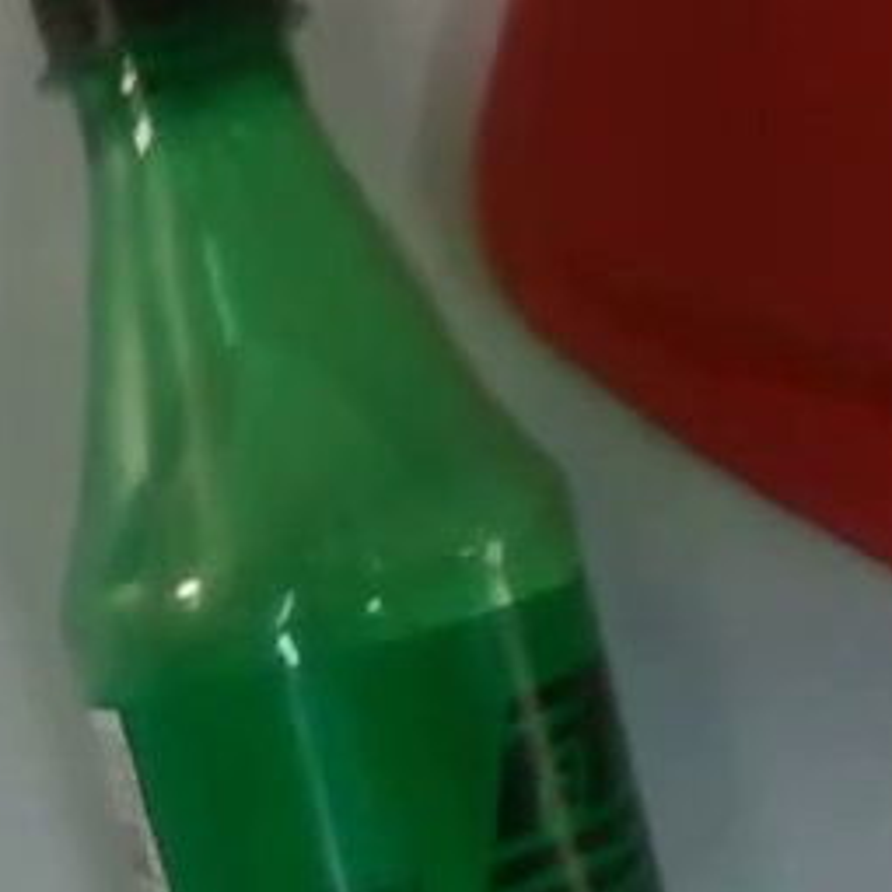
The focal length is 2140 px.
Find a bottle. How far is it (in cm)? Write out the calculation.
Position in the image: (330, 617)
Edges: (122, 810), (611, 690)
Size in the image = √((611 − 122)² + (810 − 690)²) = 504 px
Physical size ≈ 5.7 cm
Distance from the camera = focal length × physical size ÷ size in the image = 2140 × 5.7 ÷ 504 = 24.2 cm
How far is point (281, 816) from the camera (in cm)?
23.3
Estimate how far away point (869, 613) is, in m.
0.297
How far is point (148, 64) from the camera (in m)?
0.243
